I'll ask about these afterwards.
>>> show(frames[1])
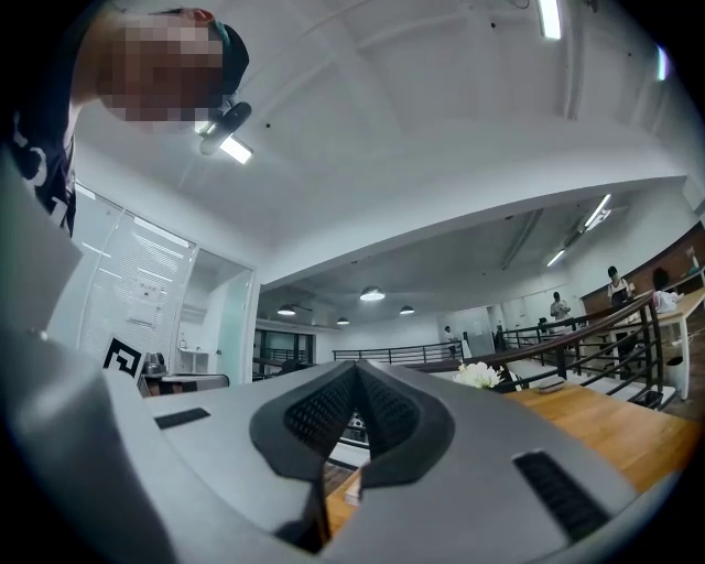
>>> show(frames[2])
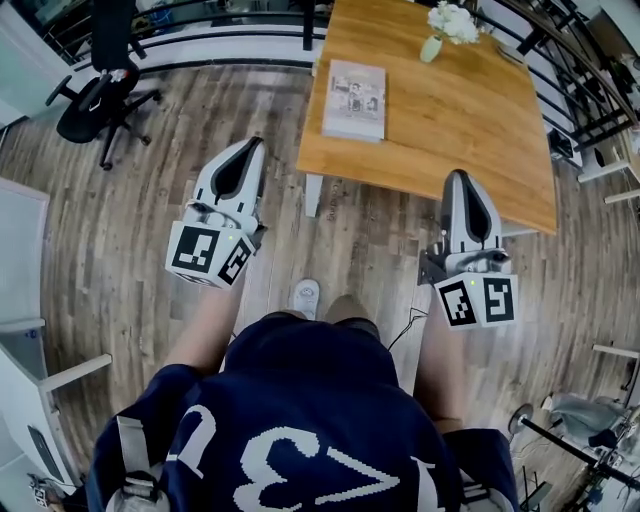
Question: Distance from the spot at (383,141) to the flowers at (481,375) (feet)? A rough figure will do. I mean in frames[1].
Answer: 9

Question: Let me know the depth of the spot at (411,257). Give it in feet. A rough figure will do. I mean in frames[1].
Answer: 13

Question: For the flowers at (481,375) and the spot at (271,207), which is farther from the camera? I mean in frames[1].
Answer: spot at (271,207)

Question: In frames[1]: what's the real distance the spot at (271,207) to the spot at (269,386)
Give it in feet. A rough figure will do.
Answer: 11

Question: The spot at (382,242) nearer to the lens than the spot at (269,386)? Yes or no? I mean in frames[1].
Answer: no

